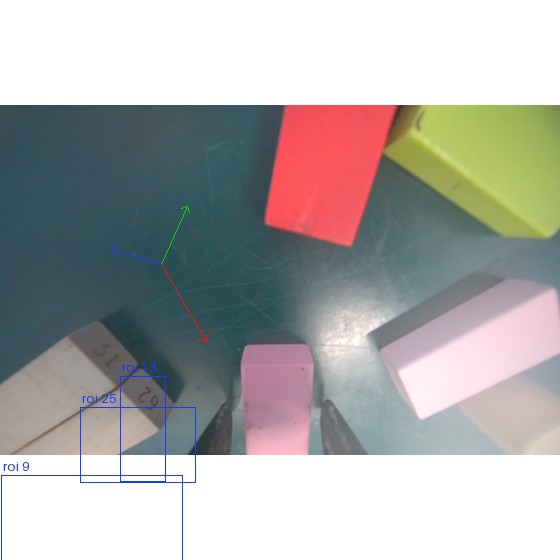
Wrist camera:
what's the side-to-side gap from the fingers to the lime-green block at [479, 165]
2.4 inches to the right, roughly.
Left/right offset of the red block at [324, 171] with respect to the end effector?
Looks like 0.6 inches to the right.
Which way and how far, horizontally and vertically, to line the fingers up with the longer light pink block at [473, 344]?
I'd say 3.0 inches to the right and 1.5 inches up.
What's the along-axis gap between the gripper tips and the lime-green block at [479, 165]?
The lime-green block at [479, 165]: 0.3 inches.
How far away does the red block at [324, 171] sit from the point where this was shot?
The red block at [324, 171] sits about 2.3 inches away.
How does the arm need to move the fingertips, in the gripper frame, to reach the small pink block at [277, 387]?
I'd say 0.0 inches to the right, 0.9 inches up and 0.3 inches back.
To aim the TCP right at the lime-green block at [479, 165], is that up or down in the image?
Move the hand up.
